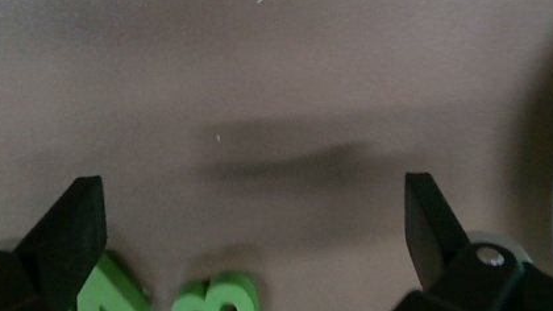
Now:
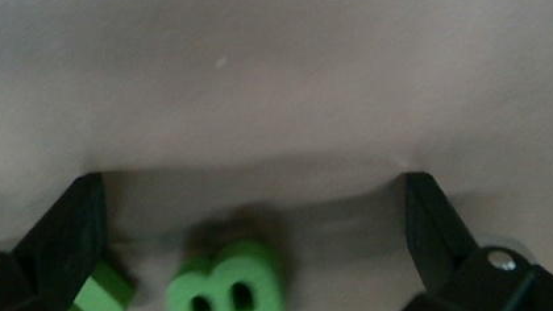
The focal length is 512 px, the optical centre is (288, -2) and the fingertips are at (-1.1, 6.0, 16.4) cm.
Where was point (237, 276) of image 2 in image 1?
[226, 300]
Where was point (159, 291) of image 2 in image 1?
[168, 308]
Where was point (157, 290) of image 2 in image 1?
[166, 307]
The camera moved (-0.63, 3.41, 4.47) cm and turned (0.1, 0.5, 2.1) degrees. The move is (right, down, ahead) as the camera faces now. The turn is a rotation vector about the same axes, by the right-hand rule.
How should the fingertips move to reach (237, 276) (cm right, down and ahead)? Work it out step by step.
In image 1: (226, 300)
Lens distortion: small
Corrected for the turn = (226, 300) rotated by (-0.1, -0.5, -2.1) degrees = (233, 304)
Disparity in y = 304 - 276 = 28 px
Pixels from centre = 304 - (-2) = 306 px
Depth = (focal length × move down - pixels from centre × move ahead) / disparity = (512 × 3.41 - 306 × 4.47) / 28 = (1745.92 - 1367.82) / 28 = 378.1 / 28 = 13.5 cm
Right of the camera = (x - centre x) × depth / focal length = (237 - 288) × 13.5 / 512 = -1.3 cm
Down from the camera = (y - centre y) × depth / focal length = (276 - (-2)) × 13.5 / 512 = 7.3 cm
Offset = (right, down, depth) - fingertips = (-1.3, 7.3, 13.5) - (-1.1, 6.0, 16.4) = (-0.2, 1.3, -2.9) cm
Between the fingers? maybe
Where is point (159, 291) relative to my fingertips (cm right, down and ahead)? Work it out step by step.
In image 1: (168, 308)
Lens distortion: small
Corrected for the turn = (168, 308) rotated by (-0.1, -0.5, -2.1) degrees = (175, 314)
Disparity in y = 314 - 291 = 23 px
Pixels from centre = 314 - (-2) = 316 px
Depth = (focal length × move down - pixels from centre × move ahead) / disparity = (512 × 3.41 - 316 × 4.47) / 23 = (1745.92 - 1412.52) / 23 = 333.4 / 23 = 14.5 cm
Right of the camera = (x - centre x) × depth / focal length = (159 - 288) × 14.5 / 512 = -3.7 cm
Down from the camera = (y - centre y) × depth / focal length = (291 - (-2)) × 14.5 / 512 = 8.3 cm
Offset = (right, down, depth) - fingertips = (-3.7, 8.3, 14.5) - (-1.1, 6.0, 16.4) = (-2.6, 2.3, -1.9) cm
Between the fingers? no
